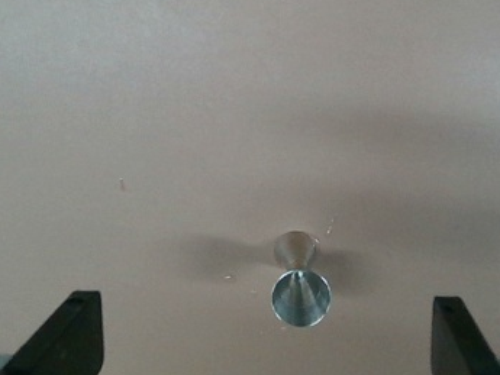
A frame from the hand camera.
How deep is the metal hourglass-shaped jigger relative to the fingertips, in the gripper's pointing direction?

Roughly 29.6 centimetres.

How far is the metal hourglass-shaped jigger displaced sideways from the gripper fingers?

Right by 0.8 centimetres.

